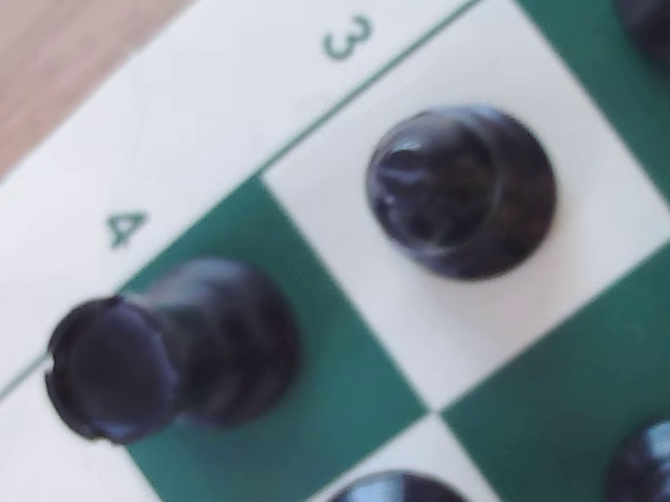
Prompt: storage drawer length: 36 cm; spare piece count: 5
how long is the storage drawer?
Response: the storage drawer is 36 cm long.

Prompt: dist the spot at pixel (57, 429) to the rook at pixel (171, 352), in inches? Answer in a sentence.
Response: The straight-line distance between the spot at pixel (57, 429) and the rook at pixel (171, 352) is 1.9 inches.

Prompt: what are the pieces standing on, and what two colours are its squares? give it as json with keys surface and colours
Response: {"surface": "chess board", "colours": ["green", "white"]}

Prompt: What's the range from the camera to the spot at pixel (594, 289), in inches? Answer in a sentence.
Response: The z-distance from the camera to the spot at pixel (594, 289) is 5.4 inches.

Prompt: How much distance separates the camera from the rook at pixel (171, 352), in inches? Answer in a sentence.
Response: From where the picture was taken, the rook at pixel (171, 352) is about 4.6 inches away.

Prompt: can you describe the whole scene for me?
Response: it's a close view from above of part of a green and white chess board with several dark, shiny pieces on it. a rook is near the left edge, another dark piece sits on a white square, and more pieces are cut off at the edges. the numbers 3 and 4 are printed on the white border, and there's a brownish surface in the top left corner.

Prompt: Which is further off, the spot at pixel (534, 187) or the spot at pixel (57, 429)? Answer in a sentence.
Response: Measured from the camera, the farther of the spot at pixel (534, 187) and the spot at pixel (57, 429) is the spot at pixel (57, 429).

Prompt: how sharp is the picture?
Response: a bit soft and blurry

